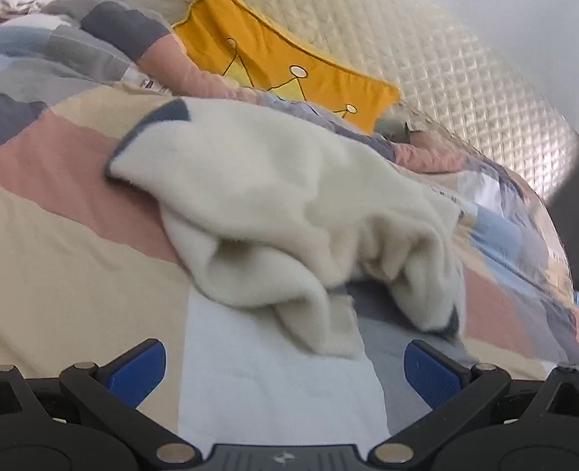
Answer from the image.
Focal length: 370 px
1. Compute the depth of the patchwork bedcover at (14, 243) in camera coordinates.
About 226 millimeters.
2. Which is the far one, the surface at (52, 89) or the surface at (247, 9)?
The surface at (247, 9).
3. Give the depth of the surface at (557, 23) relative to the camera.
About 996 millimeters.
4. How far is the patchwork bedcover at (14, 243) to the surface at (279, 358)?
About 226 millimeters.
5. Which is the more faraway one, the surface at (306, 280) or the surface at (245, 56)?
The surface at (245, 56).
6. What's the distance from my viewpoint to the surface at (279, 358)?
About 270 millimeters.
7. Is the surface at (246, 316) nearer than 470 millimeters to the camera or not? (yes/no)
Yes.
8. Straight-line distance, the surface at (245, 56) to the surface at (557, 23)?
About 1260 millimeters.
